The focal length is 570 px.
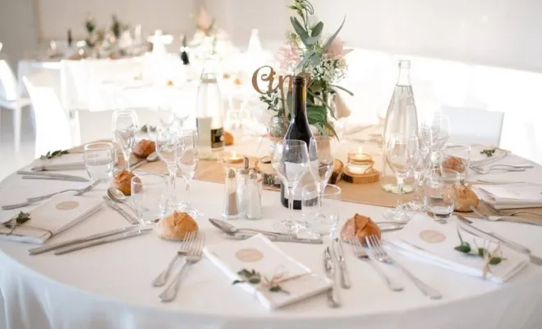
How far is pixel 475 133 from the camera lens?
2.77 metres

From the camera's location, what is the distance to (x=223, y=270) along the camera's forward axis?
4.22ft

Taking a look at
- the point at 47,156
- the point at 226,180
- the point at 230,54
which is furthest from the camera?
the point at 230,54

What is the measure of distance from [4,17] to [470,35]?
6205 millimetres

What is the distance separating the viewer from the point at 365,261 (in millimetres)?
1357

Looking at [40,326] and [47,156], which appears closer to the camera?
[40,326]

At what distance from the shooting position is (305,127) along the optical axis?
1771 millimetres

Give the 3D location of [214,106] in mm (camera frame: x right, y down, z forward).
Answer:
(-223, -229, 2270)

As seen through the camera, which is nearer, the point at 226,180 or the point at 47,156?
the point at 226,180

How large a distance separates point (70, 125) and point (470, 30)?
313cm

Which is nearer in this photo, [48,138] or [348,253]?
[348,253]

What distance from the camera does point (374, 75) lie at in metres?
5.32

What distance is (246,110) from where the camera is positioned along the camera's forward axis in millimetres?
3854

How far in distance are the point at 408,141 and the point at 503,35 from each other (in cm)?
279

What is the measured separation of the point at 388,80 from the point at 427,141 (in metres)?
3.24

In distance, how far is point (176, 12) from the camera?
8531 mm

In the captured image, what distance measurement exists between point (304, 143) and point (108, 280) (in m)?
0.63

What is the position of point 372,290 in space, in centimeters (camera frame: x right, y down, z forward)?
(22, 27, 122)

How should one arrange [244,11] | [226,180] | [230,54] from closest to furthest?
1. [226,180]
2. [230,54]
3. [244,11]

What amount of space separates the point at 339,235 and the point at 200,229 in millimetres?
374

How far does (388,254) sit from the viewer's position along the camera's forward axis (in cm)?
139

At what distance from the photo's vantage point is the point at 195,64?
4.57 meters

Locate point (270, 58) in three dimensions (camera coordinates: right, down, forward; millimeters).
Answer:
(-4, -961, 5219)
